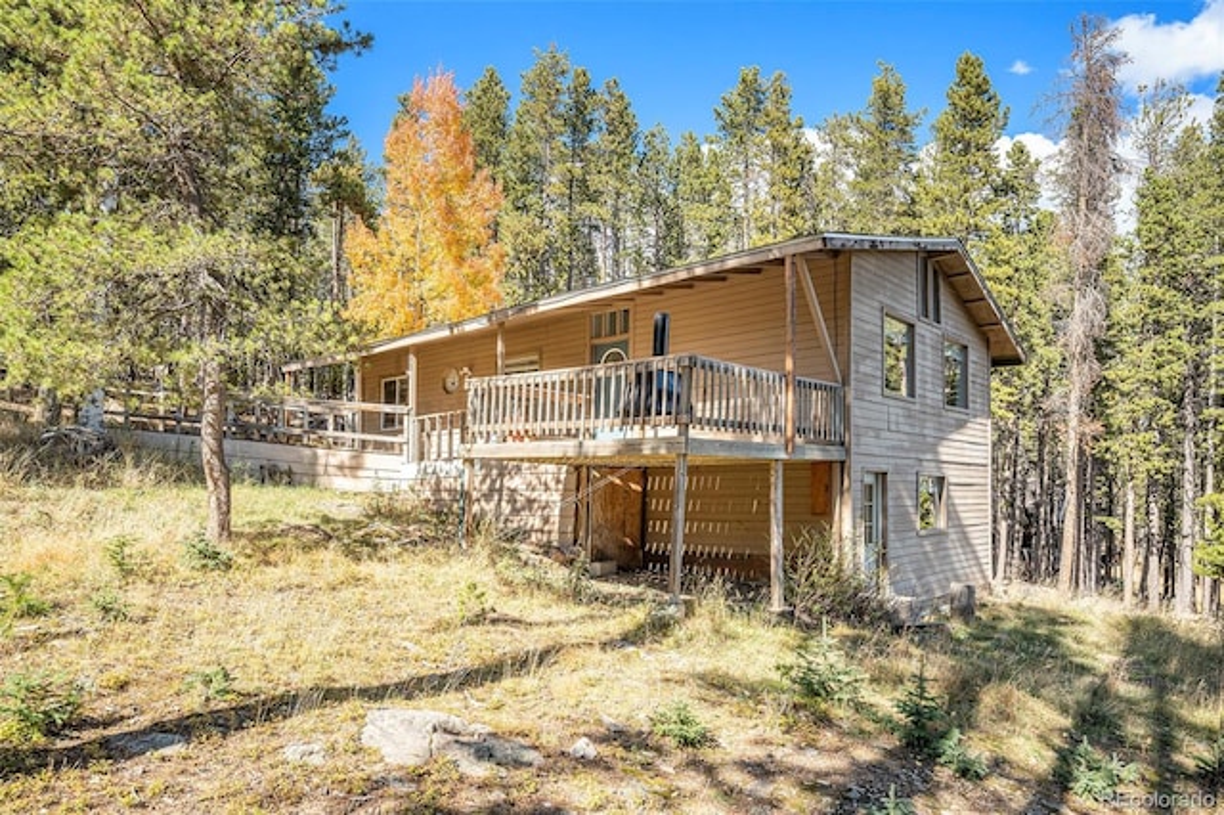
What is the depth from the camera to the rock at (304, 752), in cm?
513.9
